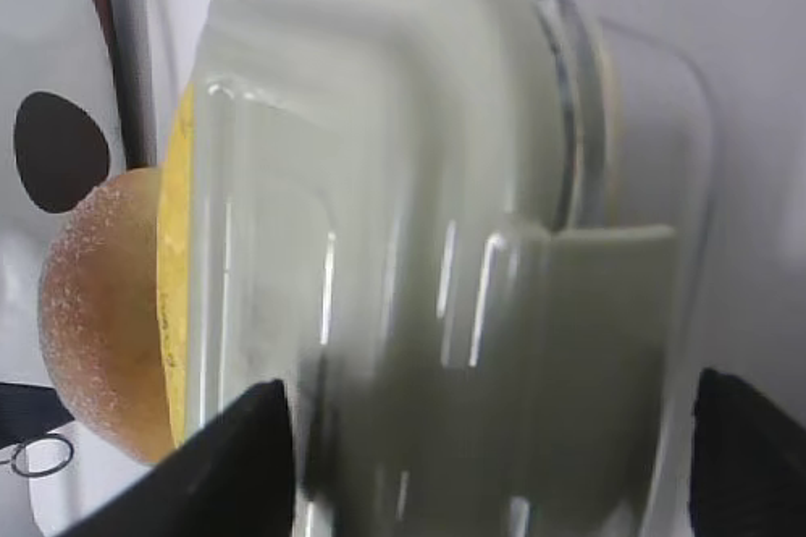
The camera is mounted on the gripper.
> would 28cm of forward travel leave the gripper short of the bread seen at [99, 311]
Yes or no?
no
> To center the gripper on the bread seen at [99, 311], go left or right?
left
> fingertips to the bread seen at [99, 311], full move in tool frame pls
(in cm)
left 13.6, down 5.8, forward 15.4
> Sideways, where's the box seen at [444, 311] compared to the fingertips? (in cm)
left 0.5
